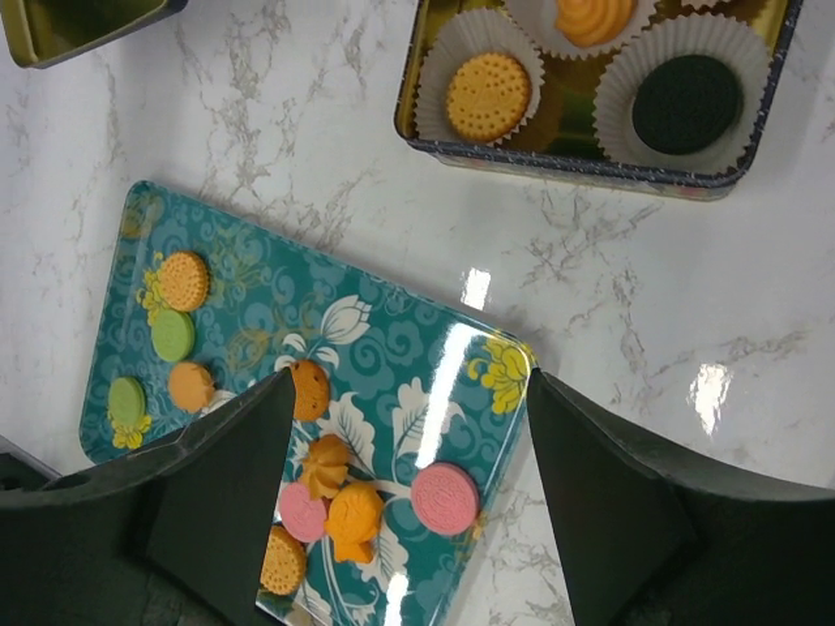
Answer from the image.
### In the picture, is moving to the paper cup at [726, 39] from the centre a move towards or away from the right edge?
towards

### After turning the picture upside down, would the orange cookie at [189, 381] end up nearer the bottom edge than the pink cookie at [445, 492]?
yes

### After exchanging the positions of the paper cup and the orange cookie at [189, 381], would the camera see the orange cookie at [189, 381] as the nearer of the two?
yes

### Which way, right or left, should you tell someone standing behind the camera and facing the same way to turn so the paper cup is straight ahead?
right

### Suppose the image is mirrored top-to-bottom; is the orange cookie at [189, 381] then positioned lower in it than the paper cup?
no

### Swiping on a touchscreen showing this image from the orange cookie at [189, 381] straight over to the pink cookie at [445, 492], would the swipe go right or left?
right

